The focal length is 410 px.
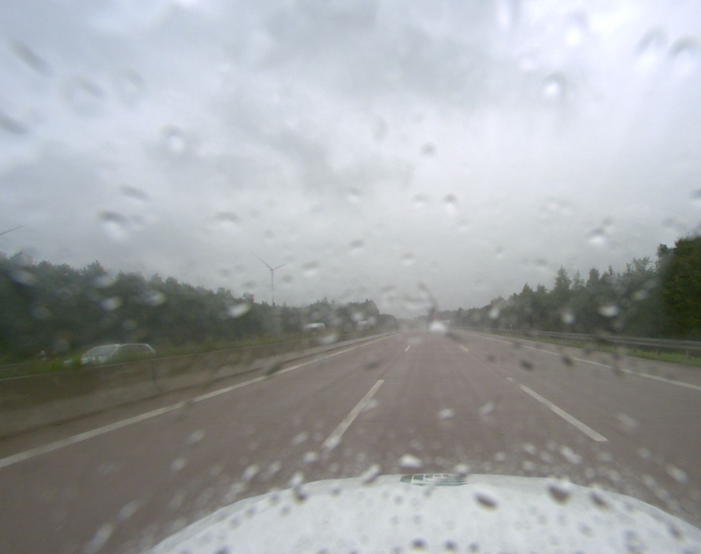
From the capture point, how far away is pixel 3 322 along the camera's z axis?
59749 millimetres

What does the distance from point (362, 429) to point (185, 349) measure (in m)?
7.20

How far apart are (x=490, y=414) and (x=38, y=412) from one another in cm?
701

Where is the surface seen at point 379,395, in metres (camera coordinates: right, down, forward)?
(0.66, 2.49, 8.55)

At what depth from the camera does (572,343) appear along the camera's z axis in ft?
76.3

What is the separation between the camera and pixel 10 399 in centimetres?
691

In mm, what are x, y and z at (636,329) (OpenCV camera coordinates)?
(32882, 5696, 41165)

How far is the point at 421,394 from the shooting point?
834 centimetres

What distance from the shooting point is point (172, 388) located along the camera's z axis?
10.1 metres

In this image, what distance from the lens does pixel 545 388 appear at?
8456mm

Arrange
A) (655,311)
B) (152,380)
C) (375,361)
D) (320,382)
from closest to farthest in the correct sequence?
(152,380) → (320,382) → (375,361) → (655,311)

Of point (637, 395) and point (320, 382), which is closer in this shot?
point (637, 395)

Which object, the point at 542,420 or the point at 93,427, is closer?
the point at 542,420

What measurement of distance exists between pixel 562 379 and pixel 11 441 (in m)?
10.6

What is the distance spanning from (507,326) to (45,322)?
6229 centimetres

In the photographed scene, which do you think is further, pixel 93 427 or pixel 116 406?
pixel 116 406

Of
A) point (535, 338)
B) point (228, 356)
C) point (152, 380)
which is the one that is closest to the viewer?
point (152, 380)

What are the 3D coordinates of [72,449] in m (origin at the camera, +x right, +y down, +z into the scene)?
(-3.46, 2.21, 5.79)

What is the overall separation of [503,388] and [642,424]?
362cm

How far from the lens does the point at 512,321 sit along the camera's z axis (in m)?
44.0

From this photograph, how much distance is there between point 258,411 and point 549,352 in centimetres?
1588

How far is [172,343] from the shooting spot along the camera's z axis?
10930 mm

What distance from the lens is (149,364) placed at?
9941mm
